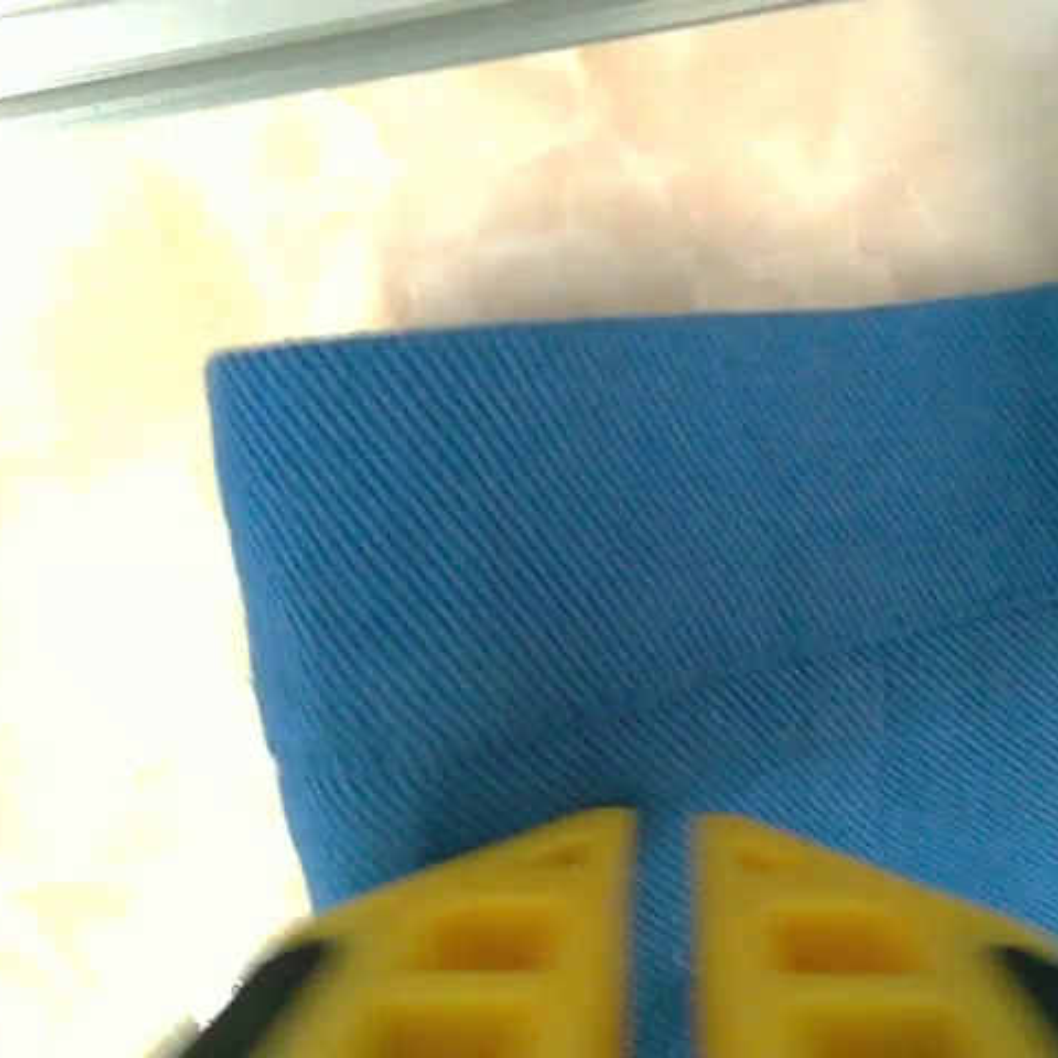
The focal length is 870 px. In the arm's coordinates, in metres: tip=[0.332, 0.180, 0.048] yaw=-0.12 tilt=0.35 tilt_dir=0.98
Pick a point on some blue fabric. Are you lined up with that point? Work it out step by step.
Blue fabric: at (984, 594)
Spot straight below the gripper: (658, 833)
Gap right in the image: about 0.042 m
Gap up in the image: about 0.025 m
Image right, in the arm's axes = (cos(yaw), sin(yaw)) = (cos(-0.12), sin(-0.12)) = (0.993, -0.120)
Image up, in the arm's axes = (-sin(yaw), cos(yaw)) = (0.120, 0.993)
Move = gap right * image right + gap up * image up = 0.042 * (0.993, -0.120) + 0.025 * (0.120, 0.993) = (0.045, 0.020) m
Target = tip + move = (0.332, 0.180) + (0.045, 0.020) = (0.377, 0.200) m
Distance to move = sqrt(0.045^2 + 0.020^2) = 0.049 m
Lined up (within 0.02 m)? 0.049 >= 0.02, so no
